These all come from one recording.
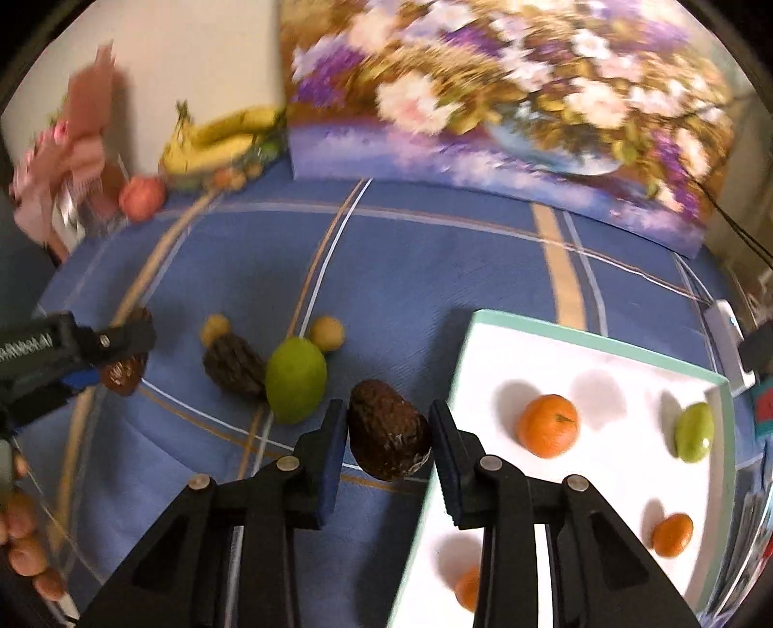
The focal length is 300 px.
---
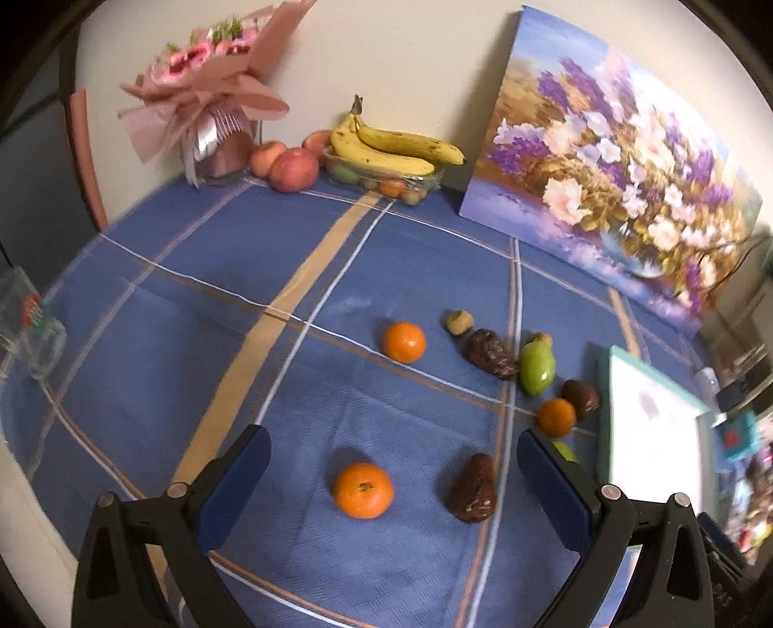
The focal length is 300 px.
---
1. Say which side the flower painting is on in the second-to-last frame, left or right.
right
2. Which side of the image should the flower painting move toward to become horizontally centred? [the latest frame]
left
